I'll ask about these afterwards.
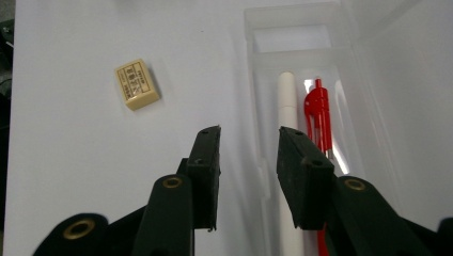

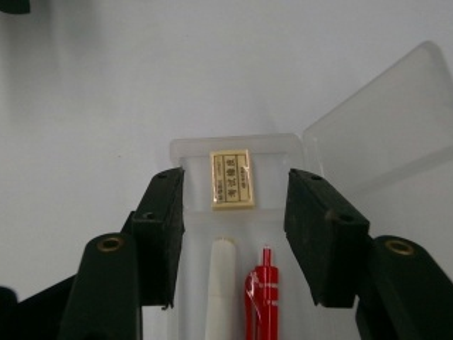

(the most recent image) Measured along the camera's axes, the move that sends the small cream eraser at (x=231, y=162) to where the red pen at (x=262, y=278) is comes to 1.3 centimetres to the right, 5.7 centimetres down and 2.1 centimetres back.
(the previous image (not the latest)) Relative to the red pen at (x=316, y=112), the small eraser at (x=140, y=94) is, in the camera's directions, 12.0 centimetres to the left, 1.3 centimetres up and 1.0 centimetres forward.
